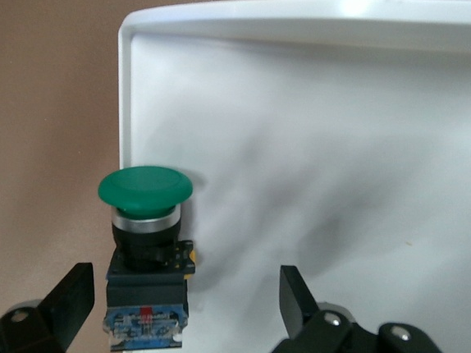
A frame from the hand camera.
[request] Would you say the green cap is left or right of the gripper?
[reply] left
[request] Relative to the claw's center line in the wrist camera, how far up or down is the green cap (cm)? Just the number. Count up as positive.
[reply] 4.9
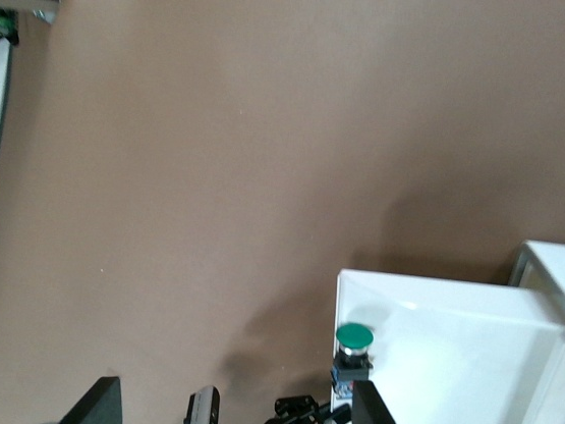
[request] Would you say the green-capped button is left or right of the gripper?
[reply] right
